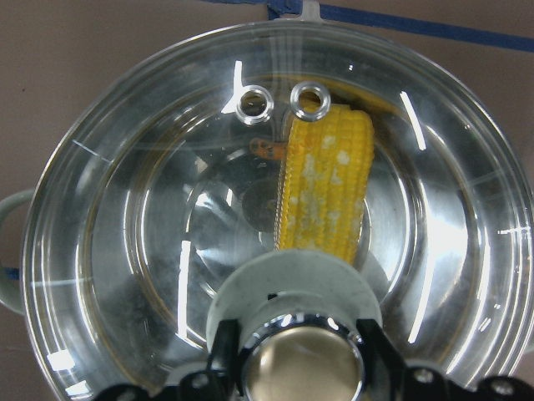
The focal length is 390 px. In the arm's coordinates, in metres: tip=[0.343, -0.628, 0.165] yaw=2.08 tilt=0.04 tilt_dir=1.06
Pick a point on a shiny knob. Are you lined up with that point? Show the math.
Shiny knob: at (300, 367)
Spot straight below the gripper: (297, 340)
Gap right in the picture ~ -0.001 m
Gap up in the picture ~ 0.006 m (as if seen from straight overhead; perspective puts the point's pixel below the landing spot)
Picture right, in the arm's axes = (cos(yaw), sin(yaw)) = (cos(2.08), sin(2.08)) = (-0.487, 0.873)
Picture up, in the arm's axes = (-sin(yaw), cos(yaw)) = (-0.873, -0.487)
Move = gap right * picture right + gap up * picture up = -0.001 * (-0.487, 0.873) + 0.006 * (-0.873, -0.487) = (-0.005, -0.004) m
Goal = tip + move = (0.343, -0.628) + (-0.005, -0.004) = (0.338, -0.632) m
Length of the move = sqrt((-0.005)**2 + (-0.004)**2) = 0.006 m
Lined up (within 0.02 m)? 0.006 < 0.02, so yes
